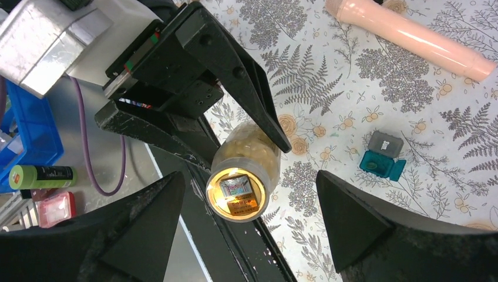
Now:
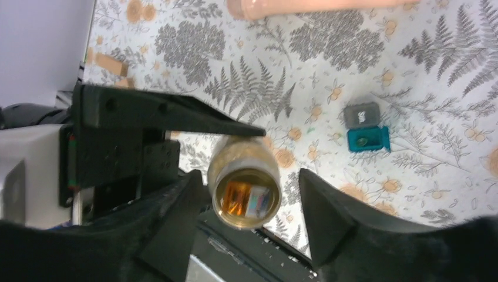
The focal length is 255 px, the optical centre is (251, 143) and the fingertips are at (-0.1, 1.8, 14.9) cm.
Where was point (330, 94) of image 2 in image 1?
[367, 115]
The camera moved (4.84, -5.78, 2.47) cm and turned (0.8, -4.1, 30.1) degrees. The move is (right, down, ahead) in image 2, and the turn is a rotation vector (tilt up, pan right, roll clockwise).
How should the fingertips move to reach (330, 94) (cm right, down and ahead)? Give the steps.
Match in image 1: (367, 115)
Lens distortion: small
Without the rotation = (367, 115) rotated by (-0.8, 4.1, -30.1) degrees = (358, 57)
Shift in y = 57 - 94 = -37 px
Pixels from centre = 57 - 143 = -86 px
Depth = (focal length × move down - pixels from centre × move ahead) / shift = (255 × (-5.78) - (-86) × 2.47) / (-37) = (-1473.9 - (-212.42)) / (-37) = -1261.48 / (-37) = 34.1 cm
Right of the camera = (x - centre x) × depth / focal length = (330 - 251) × 34.1 / 255 = 10.6 cm
Down from the camera = (y - centre y) × depth / focal length = (94 - 143) × 34.1 / 255 = -6.6 cm
Offset = (right, down, depth) - fingertips = (10.6, -6.6, 34.1) - (-0.1, 1.8, 14.9) = (10.7, -8.4, 19.2) cm
Would closing now pinch that exact spot? no
